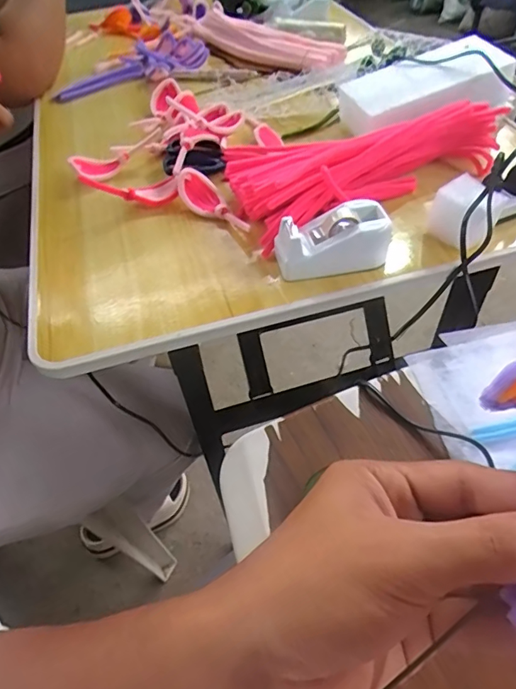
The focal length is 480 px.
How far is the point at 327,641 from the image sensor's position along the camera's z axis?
0.152 metres

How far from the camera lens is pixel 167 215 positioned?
0.513 meters

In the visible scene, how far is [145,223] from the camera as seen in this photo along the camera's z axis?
20.38 inches

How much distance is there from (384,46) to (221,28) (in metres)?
0.275

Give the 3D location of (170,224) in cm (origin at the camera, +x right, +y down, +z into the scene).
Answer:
(-9.3, -12.8, 51.2)

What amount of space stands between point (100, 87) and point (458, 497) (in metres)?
0.778

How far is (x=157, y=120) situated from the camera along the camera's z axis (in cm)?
61.7

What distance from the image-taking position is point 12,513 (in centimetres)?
57.2

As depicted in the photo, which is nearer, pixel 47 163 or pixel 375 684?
pixel 375 684

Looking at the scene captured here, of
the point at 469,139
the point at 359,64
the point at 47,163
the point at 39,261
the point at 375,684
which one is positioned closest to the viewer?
the point at 375,684

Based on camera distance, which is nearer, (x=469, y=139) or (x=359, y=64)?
(x=469, y=139)

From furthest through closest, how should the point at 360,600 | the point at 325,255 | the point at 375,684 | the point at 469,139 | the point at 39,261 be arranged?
the point at 469,139 > the point at 39,261 > the point at 325,255 > the point at 375,684 > the point at 360,600

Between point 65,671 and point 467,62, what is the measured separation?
67.3 cm

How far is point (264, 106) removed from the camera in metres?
0.650

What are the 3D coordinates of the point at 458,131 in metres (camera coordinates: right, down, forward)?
(0.218, -0.232, 0.521)

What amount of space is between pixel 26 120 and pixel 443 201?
2.301 ft

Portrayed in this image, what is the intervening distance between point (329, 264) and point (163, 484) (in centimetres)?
55.2

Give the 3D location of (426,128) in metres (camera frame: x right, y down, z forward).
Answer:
(0.177, -0.227, 0.504)

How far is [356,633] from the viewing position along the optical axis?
150 mm

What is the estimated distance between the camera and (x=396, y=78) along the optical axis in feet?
1.814

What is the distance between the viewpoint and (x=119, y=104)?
2.302ft

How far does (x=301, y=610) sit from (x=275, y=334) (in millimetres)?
1128

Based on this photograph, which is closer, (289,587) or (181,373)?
(289,587)
